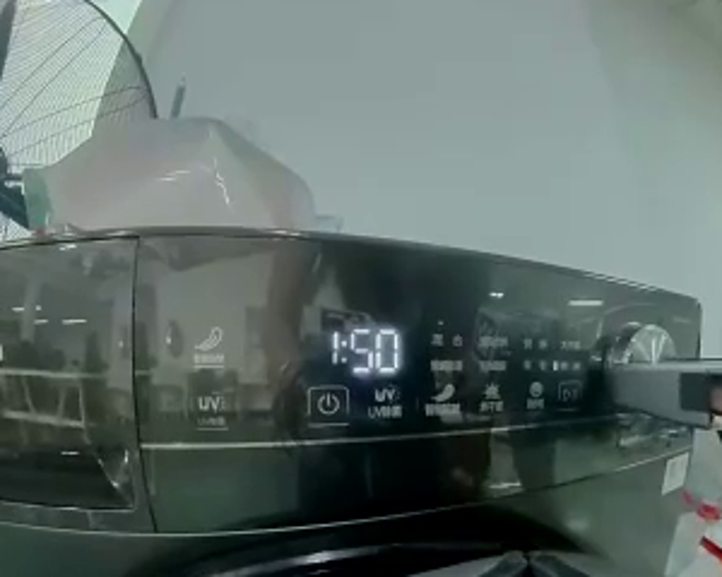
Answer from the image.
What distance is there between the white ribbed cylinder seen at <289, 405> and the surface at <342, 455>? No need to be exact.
can't see any white ribbed cylinder
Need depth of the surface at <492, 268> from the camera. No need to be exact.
roughly 183 millimetres
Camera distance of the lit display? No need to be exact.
roughly 169 millimetres
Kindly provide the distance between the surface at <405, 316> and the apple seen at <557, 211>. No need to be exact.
no apple visible
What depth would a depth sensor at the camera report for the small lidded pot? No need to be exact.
not in the image
